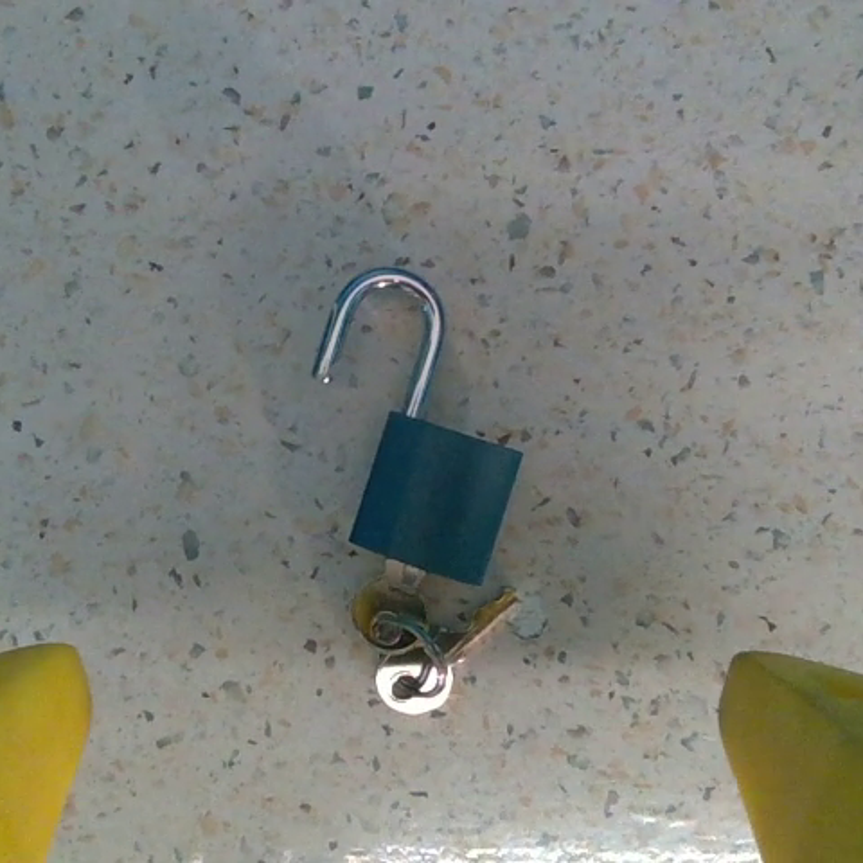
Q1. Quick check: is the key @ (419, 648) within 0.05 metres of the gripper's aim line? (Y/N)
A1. Y

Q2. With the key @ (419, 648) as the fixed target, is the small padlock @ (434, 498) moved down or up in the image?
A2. down

